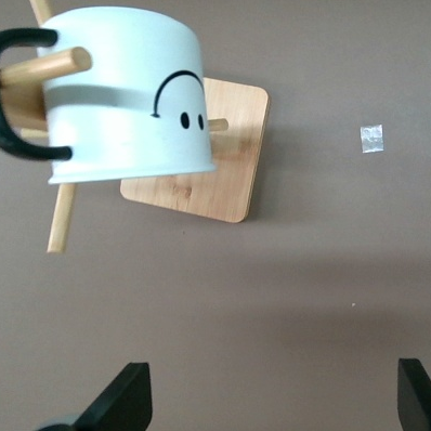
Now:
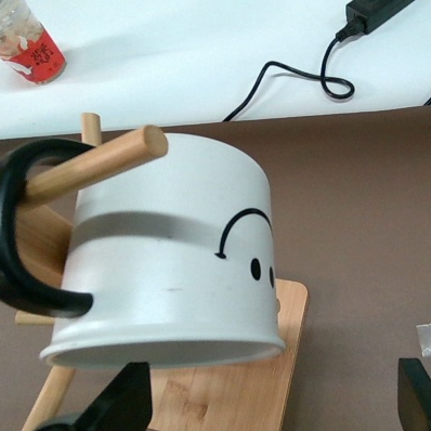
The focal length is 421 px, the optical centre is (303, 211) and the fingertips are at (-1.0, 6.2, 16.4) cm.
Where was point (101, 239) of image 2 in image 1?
[66, 106]
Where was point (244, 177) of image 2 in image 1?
[168, 43]
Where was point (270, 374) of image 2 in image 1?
[238, 165]
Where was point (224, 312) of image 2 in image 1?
[163, 156]
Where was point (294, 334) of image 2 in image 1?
[256, 133]
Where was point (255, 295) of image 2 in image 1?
[187, 140]
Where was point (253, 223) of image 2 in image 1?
[181, 83]
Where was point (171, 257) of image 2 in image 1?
[119, 120]
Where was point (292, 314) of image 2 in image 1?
[255, 116]
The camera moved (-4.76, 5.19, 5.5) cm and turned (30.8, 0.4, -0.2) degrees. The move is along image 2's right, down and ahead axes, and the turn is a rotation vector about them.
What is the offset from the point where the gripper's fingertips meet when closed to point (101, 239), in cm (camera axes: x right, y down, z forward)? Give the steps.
Same point in image 1: (66, 106)
Lens distortion: small
Corrected for the turn = (66, 106) rotated by (-30.8, -0.4, 0.2) degrees = (59, 337)
Shift in y = 337 - 239 = 98 px
Pixels from centre = 337 - 211 = 126 px
Depth = (focal length * move down - pixels from centre * move ahead) / shift = (421 * 5.19 - 126 * 5.5) / 98 = (2184.99 - 693) / 98 = 1491.99 / 98 = 15.2 cm
Right of the camera = (x - centre x) * depth / focal length = (101 - 303) * 15.2 / 421 = -7.3 cm
Down from the camera = (y - centre y) * depth / focal length = (239 - 211) * 15.2 / 421 = 1.0 cm
From the fingertips = (right, down, depth) - fingertips = (-7.3, 1.0, 15.2) - (-1.0, 6.2, 16.4) = (-6.3, -5.2, -1.2) cm
Would closing now pinch that exact spot? no
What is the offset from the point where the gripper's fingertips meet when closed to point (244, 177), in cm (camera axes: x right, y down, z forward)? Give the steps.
Same point in image 1: (168, 43)
Lens distortion: small
Corrected for the turn = (168, 43) rotated by (-30.8, -0.4, 0.2) degrees = (173, 277)
Shift in y = 277 - 177 = 100 px
Pixels from centre = 277 - 211 = 66 px
Depth = (focal length * move down - pixels from centre * move ahead) / shift = (421 * 5.19 - 66 * 5.5) / 100 = (2184.99 - 363) / 100 = 1821.99 / 100 = 18.2 cm
Right of the camera = (x - centre x) * depth / focal length = (244 - 303) * 18.2 / 421 = -2.6 cm
Down from the camera = (y - centre y) * depth / focal length = (177 - 211) * 18.2 / 421 = -1.5 cm
From the fingertips = (right, down, depth) - fingertips = (-2.6, -1.5, 18.2) - (-1.0, 6.2, 16.4) = (-1.6, -7.7, 1.8) cm
Would closing now pinch that exact spot? no
